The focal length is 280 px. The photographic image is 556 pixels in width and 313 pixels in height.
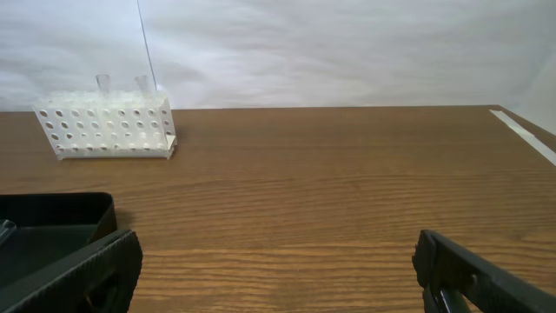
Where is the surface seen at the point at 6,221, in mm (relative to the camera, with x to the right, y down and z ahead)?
(-305, 69, 315)

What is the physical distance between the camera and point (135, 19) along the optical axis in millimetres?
517

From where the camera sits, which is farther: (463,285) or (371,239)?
(371,239)

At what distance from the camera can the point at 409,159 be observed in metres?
0.457

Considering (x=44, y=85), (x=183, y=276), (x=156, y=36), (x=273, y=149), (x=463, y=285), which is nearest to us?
(x=463, y=285)

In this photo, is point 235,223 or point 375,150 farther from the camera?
point 375,150

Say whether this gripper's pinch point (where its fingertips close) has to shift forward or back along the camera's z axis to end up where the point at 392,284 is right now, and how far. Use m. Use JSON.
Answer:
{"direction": "forward", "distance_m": 0.171}

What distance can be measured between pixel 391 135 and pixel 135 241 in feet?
1.679

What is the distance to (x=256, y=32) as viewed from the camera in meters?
0.544

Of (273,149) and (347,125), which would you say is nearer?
(273,149)

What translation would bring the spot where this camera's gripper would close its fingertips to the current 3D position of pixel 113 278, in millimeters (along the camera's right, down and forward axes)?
(-48, 6, -16)

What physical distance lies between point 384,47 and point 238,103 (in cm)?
32.5

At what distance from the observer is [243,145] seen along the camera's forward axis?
1.602 ft

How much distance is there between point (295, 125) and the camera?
0.555 m

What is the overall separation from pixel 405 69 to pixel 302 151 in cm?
31.8

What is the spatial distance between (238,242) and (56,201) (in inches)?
8.14

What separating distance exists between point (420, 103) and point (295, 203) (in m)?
0.458

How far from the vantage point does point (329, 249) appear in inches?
11.96

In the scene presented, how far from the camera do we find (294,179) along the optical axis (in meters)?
0.411

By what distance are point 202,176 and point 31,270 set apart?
20.9 cm

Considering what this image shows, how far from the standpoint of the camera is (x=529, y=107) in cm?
67.5

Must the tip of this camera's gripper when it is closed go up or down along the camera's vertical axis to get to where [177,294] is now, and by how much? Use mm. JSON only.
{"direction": "down", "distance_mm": 95}

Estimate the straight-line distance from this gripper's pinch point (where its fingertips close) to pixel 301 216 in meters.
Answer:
0.253

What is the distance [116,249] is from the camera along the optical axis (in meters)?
0.084

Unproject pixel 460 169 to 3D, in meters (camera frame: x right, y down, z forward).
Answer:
(0.283, 0.015, 0.437)

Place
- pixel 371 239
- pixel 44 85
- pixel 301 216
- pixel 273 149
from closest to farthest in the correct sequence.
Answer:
1. pixel 371 239
2. pixel 301 216
3. pixel 273 149
4. pixel 44 85

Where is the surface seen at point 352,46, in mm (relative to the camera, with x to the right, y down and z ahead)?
(149, -227, 569)
